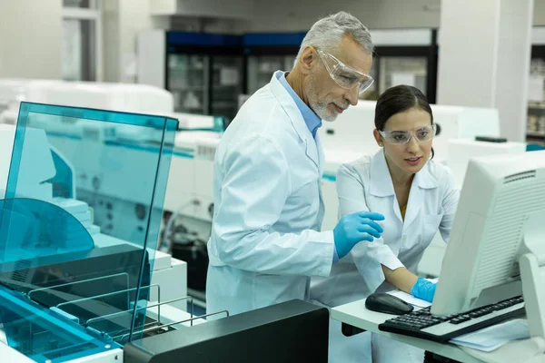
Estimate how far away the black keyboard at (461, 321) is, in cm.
146.7
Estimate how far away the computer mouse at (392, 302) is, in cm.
158.0
